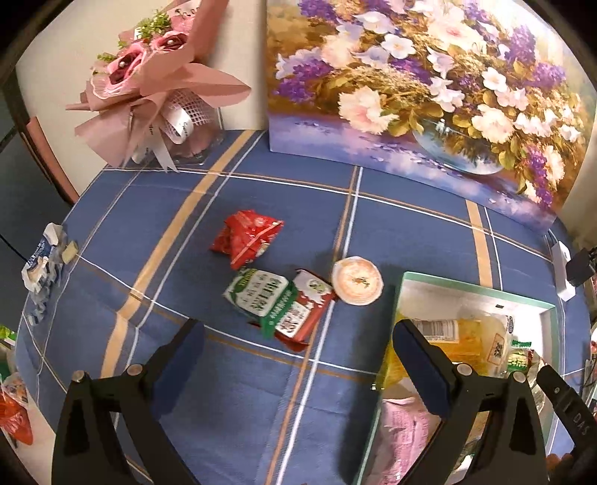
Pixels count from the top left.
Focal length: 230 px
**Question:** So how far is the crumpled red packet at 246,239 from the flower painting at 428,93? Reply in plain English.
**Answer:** The estimated distance from the flower painting to the crumpled red packet at 246,239 is 30.8 centimeters.

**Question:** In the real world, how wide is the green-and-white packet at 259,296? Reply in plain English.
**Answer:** The estimated width of the green-and-white packet at 259,296 is 4.3 centimeters.

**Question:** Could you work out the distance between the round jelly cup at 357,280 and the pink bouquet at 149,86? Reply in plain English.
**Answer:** The actual distance between the round jelly cup and the pink bouquet is close to 32.6 centimeters.

